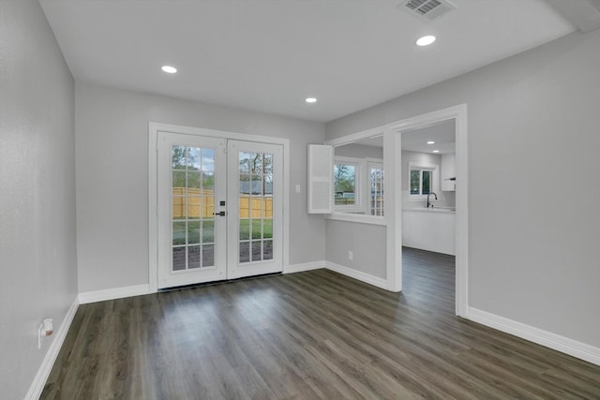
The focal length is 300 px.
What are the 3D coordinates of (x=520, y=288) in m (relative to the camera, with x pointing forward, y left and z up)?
(2.69, -1.98, -0.79)

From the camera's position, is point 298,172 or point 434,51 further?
point 298,172

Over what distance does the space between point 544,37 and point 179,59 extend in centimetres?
318

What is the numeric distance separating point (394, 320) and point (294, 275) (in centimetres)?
197

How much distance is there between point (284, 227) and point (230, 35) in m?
3.00

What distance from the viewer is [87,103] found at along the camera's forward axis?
3.46 m

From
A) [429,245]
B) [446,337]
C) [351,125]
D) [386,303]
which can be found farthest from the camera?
[429,245]

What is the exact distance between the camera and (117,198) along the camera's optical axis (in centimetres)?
362

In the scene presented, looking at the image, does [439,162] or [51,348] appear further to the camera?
[439,162]

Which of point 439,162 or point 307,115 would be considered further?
point 439,162

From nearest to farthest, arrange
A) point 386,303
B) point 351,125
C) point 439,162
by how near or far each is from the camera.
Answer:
point 386,303 → point 351,125 → point 439,162

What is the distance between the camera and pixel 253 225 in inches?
180

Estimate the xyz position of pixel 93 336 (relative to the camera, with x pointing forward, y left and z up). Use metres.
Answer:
(2.67, 1.84, -1.22)

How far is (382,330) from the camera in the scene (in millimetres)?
2816

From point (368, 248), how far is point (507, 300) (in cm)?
185

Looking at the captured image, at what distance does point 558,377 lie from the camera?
6.83 ft

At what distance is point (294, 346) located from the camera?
2516mm

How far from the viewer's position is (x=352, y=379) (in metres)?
2.06

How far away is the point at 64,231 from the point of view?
2781 millimetres

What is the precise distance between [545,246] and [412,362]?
1506mm

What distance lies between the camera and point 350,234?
15.5 ft

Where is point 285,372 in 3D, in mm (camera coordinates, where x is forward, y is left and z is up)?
(2148, 104, -1239)

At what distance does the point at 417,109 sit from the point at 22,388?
4143 millimetres
